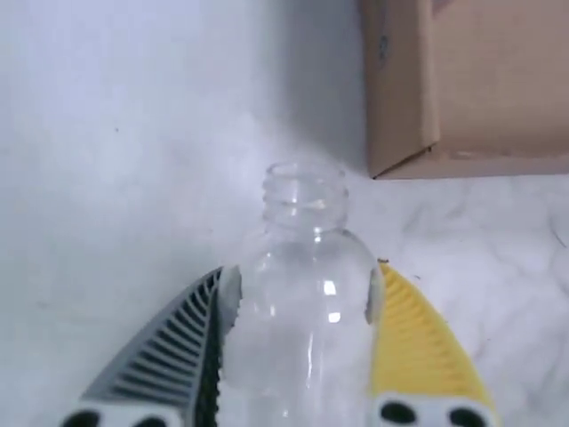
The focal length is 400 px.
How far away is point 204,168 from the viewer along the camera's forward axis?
0.156 metres

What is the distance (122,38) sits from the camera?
160 millimetres

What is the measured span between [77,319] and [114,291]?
0.016 m

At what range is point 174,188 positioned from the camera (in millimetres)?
154

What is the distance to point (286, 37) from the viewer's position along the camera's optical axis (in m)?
0.165

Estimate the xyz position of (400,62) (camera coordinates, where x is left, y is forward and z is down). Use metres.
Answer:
(-0.034, 0.121, -0.045)

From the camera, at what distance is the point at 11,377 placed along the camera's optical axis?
0.141 meters

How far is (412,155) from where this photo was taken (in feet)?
0.376

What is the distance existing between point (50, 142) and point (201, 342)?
99 mm

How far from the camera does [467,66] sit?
16.9 cm

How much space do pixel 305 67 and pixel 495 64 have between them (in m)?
0.081

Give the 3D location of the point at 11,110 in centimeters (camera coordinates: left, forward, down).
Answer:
(10.5, 15.3, -3.9)

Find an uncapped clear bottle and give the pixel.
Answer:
(307, 222)

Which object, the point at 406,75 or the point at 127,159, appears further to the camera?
the point at 127,159

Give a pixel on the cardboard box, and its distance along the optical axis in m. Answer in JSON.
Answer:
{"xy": [462, 80], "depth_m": 0.167}

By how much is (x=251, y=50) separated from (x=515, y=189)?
12.2cm

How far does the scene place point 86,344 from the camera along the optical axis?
14.5cm
